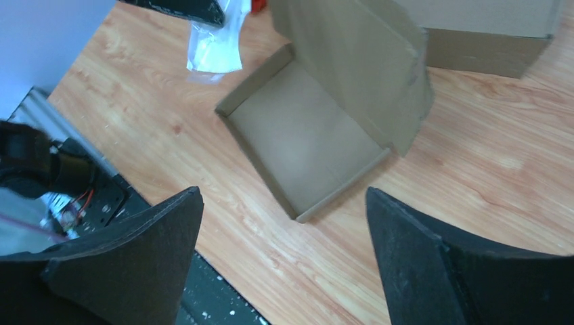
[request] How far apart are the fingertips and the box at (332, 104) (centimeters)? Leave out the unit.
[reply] 25.9
